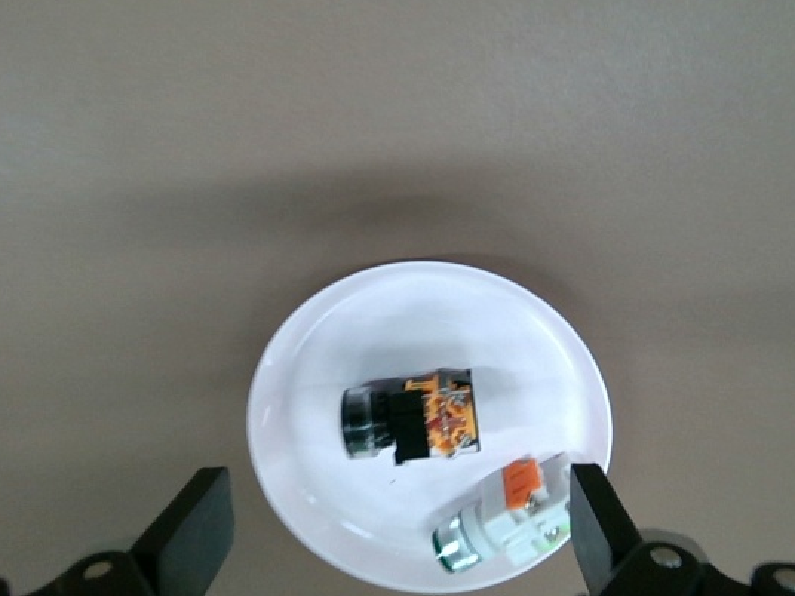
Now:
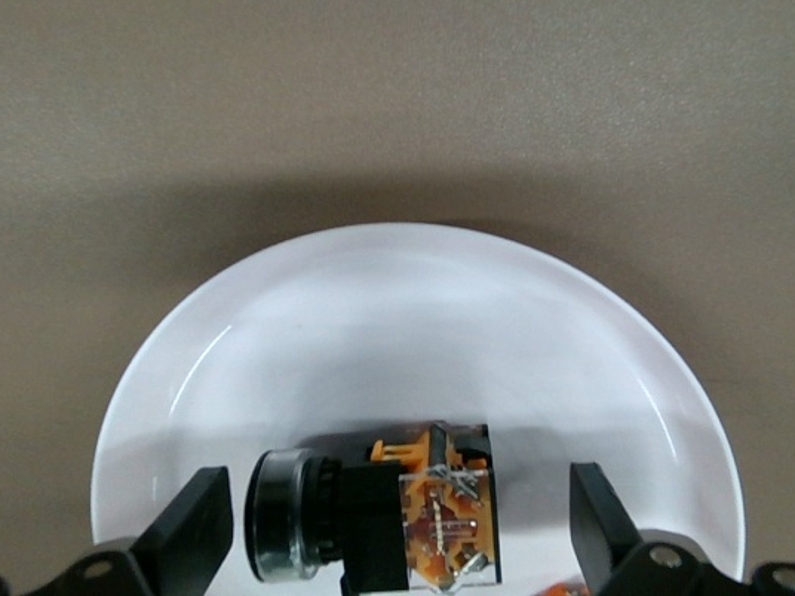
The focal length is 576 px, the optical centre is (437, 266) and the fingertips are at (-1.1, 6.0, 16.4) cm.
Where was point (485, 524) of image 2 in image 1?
[470, 419]
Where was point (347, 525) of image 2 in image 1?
[395, 423]
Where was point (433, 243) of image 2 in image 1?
[436, 270]
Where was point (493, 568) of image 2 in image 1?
[475, 444]
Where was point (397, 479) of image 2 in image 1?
[420, 397]
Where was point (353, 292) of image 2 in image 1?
[391, 297]
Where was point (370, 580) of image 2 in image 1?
[409, 452]
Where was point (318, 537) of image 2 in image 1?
[380, 432]
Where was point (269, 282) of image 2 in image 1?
[344, 294]
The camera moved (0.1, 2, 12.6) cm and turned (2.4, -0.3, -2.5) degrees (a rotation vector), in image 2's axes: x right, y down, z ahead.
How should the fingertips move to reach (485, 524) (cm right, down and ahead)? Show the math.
In image 1: (470, 419)
Lens distortion: small
Without the rotation = (470, 419) rotated by (-2.4, 0.3, 2.5) degrees = (466, 447)
Disparity in y = 447 - 524 = -77 px
Pixels from centre = 447 - 266 = 181 px
Depth = (focal length * move down - pixels from centre * move ahead) / disparity = (576 * 2 - 181 * 12.6) / (-77) = (1152 - 2280.6) / (-77) = -1128.6 / (-77) = 14.7 cm
Right of the camera = (x - centre x) * depth / focal length = (485 - 437) * 14.7 / 576 = 1.2 cm
Down from the camera = (y - centre y) * depth / focal length = (524 - 266) * 14.7 / 576 = 6.6 cm
Offset = (right, down, depth) - fingertips = (1.2, 6.6, 14.7) - (-1.1, 6.0, 16.4) = (2.3, 0.6, -1.7) cm
Between the fingers? maybe
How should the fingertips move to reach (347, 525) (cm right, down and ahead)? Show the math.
In image 1: (395, 423)
Lens distortion: small
Without the rotation = (395, 423) rotated by (-2.4, 0.3, 2.5) degrees = (390, 447)
Disparity in y = 447 - 525 = -78 px
Pixels from centre = 447 - 266 = 181 px
Depth = (focal length * move down - pixels from centre * move ahead) / disparity = (576 * 2 - 181 * 12.6) / (-78) = (1152 - 2280.6) / (-78) = -1128.6 / (-78) = 14.5 cm
Right of the camera = (x - centre x) * depth / focal length = (347 - 437) * 14.5 / 576 = -2.3 cm
Down from the camera = (y - centre y) * depth / focal length = (525 - 266) * 14.5 / 576 = 6.5 cm
Offset = (right, down, depth) - fingertips = (-2.3, 6.5, 14.5) - (-1.1, 6.0, 16.4) = (-1.2, 0.5, -1.9) cm
Between the fingers? yes
